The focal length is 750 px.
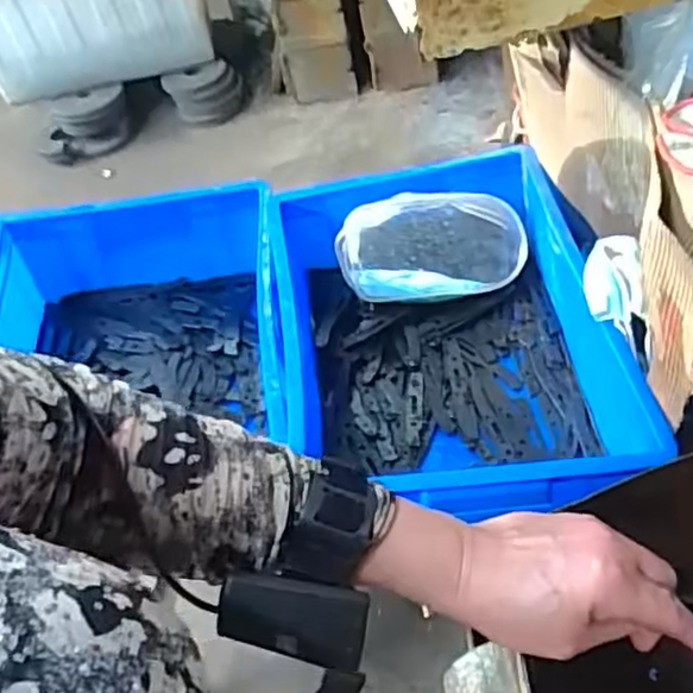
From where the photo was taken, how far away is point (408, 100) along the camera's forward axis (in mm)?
2235

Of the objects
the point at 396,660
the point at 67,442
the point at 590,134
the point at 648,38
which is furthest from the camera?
the point at 396,660

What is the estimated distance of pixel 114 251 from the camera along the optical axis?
0.910 meters

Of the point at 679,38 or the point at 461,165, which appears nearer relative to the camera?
the point at 679,38

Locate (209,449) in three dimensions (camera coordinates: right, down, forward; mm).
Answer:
(-64, 49, 373)

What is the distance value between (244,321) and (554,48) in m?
0.466

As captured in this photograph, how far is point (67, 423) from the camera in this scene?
0.344m

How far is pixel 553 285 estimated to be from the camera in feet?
2.621

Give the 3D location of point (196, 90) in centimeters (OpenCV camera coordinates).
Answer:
(-44.0, -77.8, 230.5)

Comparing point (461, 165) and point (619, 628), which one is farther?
point (461, 165)

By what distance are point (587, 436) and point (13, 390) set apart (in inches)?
21.22

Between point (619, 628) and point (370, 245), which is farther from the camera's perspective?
point (370, 245)

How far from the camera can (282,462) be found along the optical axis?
385 millimetres

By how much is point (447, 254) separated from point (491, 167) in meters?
0.117

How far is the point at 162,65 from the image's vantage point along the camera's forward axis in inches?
85.49

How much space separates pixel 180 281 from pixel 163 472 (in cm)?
59.8

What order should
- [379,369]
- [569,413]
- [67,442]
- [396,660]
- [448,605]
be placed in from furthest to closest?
[396,660] > [379,369] > [569,413] > [448,605] > [67,442]

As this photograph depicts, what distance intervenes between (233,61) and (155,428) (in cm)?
215.1

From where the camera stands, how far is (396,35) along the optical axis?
209.1 cm

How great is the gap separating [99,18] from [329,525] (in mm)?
2085

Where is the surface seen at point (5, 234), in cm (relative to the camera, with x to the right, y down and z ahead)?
(-36.5, -12.4, 86.1)

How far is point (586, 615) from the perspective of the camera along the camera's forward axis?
0.361 metres

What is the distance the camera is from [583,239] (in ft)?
2.443
